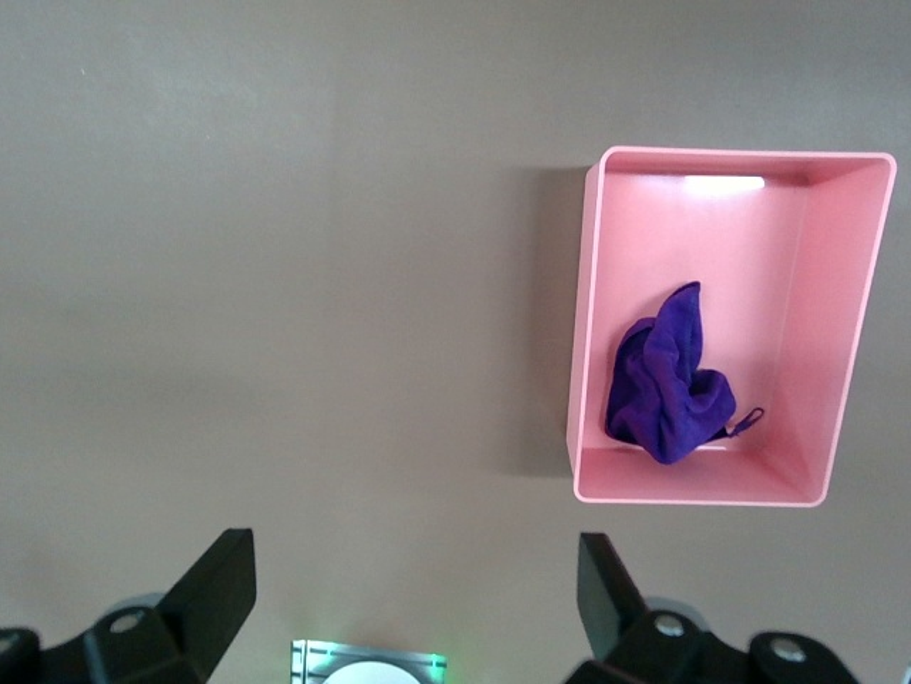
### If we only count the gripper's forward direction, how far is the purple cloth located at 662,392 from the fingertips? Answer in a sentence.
Looking down the gripper's axis, the fingertips are behind the purple cloth located at 662,392 by 36.3 cm.

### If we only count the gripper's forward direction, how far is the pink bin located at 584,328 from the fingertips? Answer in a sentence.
Looking down the gripper's axis, the fingertips are behind the pink bin located at 584,328 by 34.6 cm.

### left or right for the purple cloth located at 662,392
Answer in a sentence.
To reach the purple cloth located at 662,392, the hand has to go right.

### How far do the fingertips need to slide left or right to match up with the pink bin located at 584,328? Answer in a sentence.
The left/right gap between the gripper fingers and the pink bin located at 584,328 measures 12.9 cm right.

